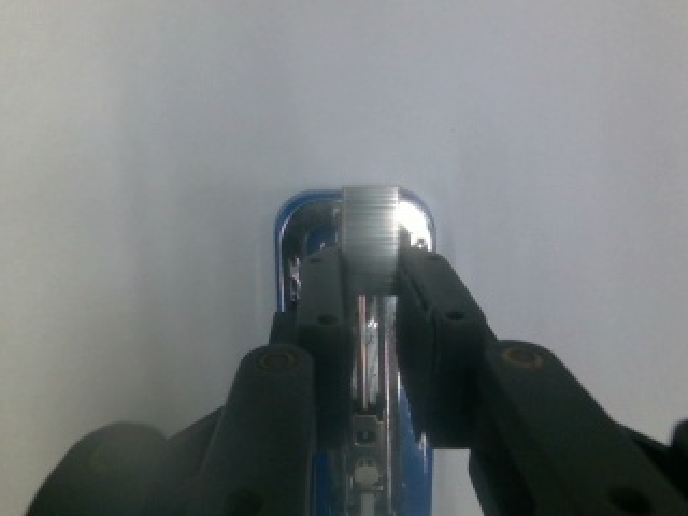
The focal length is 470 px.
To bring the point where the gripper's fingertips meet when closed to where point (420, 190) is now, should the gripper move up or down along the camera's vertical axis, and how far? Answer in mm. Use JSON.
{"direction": "up", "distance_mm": 32}

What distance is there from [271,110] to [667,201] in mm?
153

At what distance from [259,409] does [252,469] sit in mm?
10

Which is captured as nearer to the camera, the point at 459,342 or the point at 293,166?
the point at 459,342

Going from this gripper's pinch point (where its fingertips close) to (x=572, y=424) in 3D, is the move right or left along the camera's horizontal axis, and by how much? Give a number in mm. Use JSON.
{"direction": "right", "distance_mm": 23}

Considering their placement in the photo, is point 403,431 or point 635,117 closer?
point 403,431

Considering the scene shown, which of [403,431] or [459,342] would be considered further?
[403,431]

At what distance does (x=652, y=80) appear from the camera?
0.581 feet

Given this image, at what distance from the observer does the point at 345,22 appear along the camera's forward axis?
17.3cm

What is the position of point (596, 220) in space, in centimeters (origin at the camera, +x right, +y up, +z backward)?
(9.5, 1.4, -17.9)

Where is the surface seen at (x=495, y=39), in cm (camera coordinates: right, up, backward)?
(5.6, 8.1, -17.5)

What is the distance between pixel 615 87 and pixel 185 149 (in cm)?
16.2

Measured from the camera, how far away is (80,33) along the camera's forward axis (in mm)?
169

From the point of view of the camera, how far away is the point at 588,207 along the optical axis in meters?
0.18

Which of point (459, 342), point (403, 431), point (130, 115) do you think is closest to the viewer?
point (459, 342)

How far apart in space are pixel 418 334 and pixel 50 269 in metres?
0.15

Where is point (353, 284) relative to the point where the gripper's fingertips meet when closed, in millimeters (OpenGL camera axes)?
(-3, 0, 0)

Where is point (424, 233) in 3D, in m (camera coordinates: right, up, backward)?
(0.027, 0.008, -0.161)

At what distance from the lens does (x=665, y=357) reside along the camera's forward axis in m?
0.18

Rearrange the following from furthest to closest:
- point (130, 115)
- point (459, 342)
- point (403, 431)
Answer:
point (130, 115) > point (403, 431) > point (459, 342)

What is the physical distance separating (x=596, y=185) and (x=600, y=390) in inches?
3.07

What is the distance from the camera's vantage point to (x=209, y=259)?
0.17m

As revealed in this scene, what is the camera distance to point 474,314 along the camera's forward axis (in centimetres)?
7.8

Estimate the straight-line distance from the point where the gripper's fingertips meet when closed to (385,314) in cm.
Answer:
1.8

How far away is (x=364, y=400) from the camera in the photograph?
135mm

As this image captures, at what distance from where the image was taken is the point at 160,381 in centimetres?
17.5

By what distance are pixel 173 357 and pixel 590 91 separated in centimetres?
18.6
